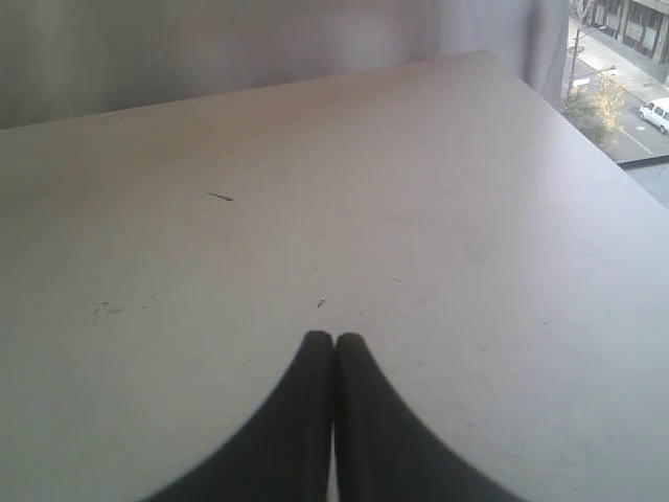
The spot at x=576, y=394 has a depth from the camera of 259 millimetres.
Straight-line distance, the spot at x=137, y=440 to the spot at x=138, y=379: 42 millimetres.
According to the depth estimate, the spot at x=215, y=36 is 647 millimetres from the camera.
